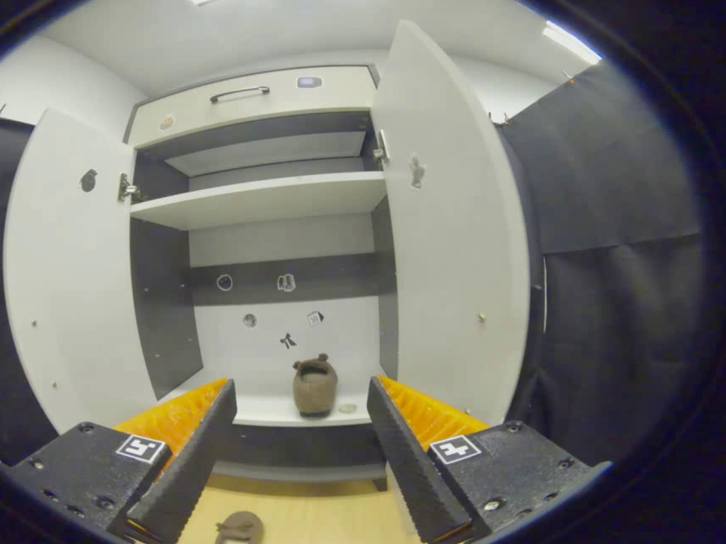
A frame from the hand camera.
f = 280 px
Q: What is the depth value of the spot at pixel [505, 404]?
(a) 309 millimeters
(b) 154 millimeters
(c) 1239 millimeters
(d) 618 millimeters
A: b
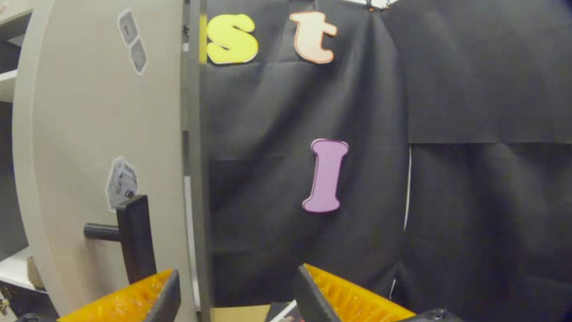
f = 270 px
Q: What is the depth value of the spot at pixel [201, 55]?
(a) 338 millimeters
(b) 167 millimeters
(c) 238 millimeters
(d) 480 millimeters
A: a
